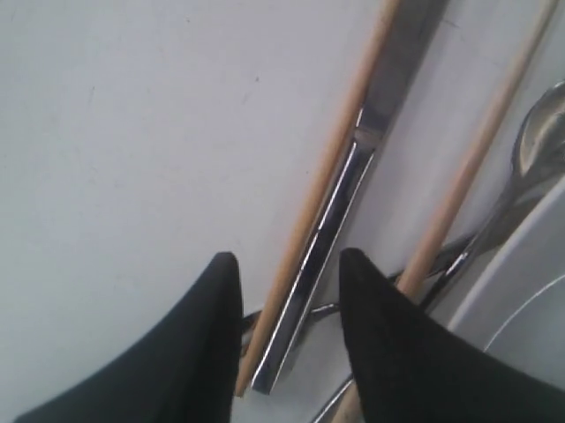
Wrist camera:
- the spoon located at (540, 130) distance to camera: 17 cm
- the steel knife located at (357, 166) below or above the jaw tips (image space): above
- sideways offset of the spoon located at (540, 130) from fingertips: right by 10 cm
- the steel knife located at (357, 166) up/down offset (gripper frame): up by 2 cm
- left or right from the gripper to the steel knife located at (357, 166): right
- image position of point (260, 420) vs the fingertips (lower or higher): lower
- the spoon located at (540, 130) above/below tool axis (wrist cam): up by 3 cm
